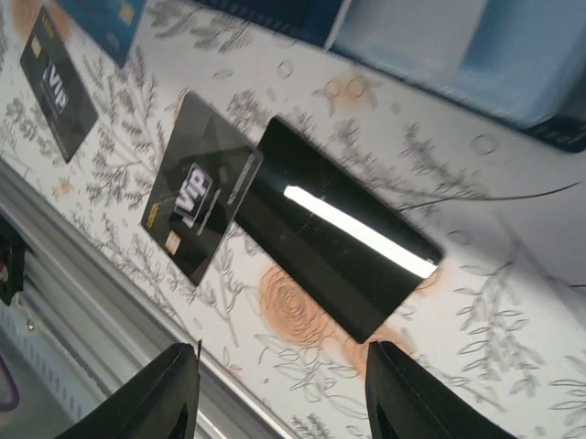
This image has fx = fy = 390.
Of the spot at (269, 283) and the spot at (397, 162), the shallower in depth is the spot at (397, 162).
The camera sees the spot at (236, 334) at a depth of 198 millimetres.
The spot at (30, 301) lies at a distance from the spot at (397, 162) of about 332 millimetres.
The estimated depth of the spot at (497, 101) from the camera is 115 millimetres.
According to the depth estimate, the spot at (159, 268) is 223 millimetres from the camera.
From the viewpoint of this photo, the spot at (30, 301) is 324 millimetres away.
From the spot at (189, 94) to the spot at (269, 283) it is 97 millimetres.
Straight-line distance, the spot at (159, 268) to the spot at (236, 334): 62 millimetres.
